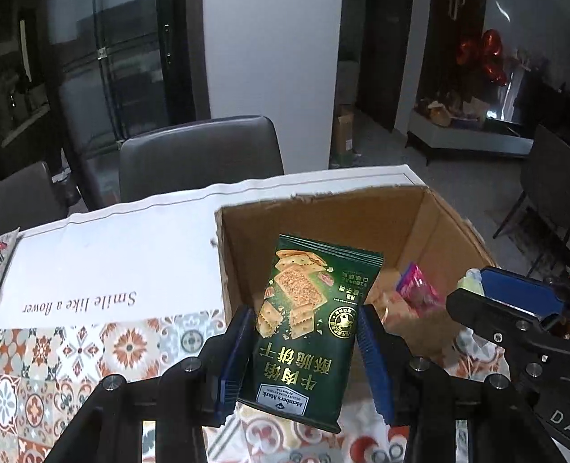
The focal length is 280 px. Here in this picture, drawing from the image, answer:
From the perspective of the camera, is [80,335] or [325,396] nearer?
[325,396]

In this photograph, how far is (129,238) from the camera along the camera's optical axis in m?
0.45

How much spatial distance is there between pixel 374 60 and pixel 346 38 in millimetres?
591

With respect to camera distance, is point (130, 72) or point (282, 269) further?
point (130, 72)

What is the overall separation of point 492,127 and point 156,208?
2.90 meters

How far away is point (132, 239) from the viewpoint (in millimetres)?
446

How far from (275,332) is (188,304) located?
0.28 m

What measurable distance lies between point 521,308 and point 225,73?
1256 mm

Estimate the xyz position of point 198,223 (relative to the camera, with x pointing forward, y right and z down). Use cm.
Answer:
(47.3, -15.3, -1.4)

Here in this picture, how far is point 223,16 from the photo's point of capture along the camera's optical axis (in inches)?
34.09

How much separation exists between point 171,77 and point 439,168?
6.980ft

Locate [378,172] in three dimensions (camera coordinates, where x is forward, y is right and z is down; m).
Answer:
(0.596, 0.211, -0.135)

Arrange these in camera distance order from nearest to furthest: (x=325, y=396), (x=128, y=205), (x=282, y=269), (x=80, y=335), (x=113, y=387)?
(x=113, y=387), (x=325, y=396), (x=282, y=269), (x=80, y=335), (x=128, y=205)

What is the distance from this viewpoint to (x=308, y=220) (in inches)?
10.99

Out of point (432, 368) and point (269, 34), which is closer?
point (432, 368)

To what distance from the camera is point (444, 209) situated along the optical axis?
262mm

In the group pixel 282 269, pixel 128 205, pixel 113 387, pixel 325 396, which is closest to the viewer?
pixel 113 387

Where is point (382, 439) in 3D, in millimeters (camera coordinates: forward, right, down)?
(216, 98, 217)

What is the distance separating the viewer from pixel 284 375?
0.10m

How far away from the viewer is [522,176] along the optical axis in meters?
1.09

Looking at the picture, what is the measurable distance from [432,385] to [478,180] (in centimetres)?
258.2

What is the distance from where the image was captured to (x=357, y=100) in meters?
3.20

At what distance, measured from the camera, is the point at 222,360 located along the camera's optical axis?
0.08 m
